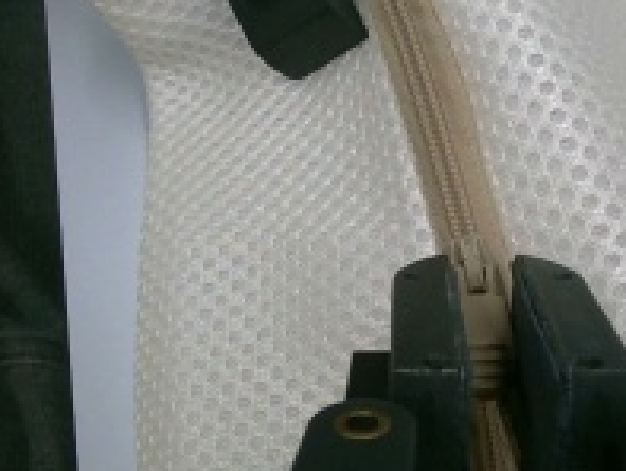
Do you think the spot at pixel (30, 396) or the spot at pixel (265, 265) is closer to the camera? Answer: the spot at pixel (265, 265)
Let me check the distance from the spot at pixel (614, 138) to the spot at pixel (481, 135). Answer: 22 mm
need distance the spot at pixel (125, 329) to the spot at pixel (611, 52) Answer: 140 mm
